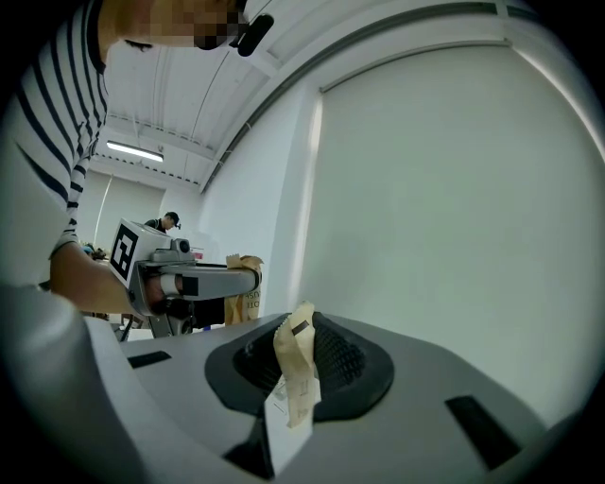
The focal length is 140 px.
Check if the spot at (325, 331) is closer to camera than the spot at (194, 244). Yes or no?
Yes
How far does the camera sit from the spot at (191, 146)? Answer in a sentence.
Measured from the camera, the spot at (191, 146) is 177 cm away.
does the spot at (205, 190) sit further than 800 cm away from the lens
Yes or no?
No
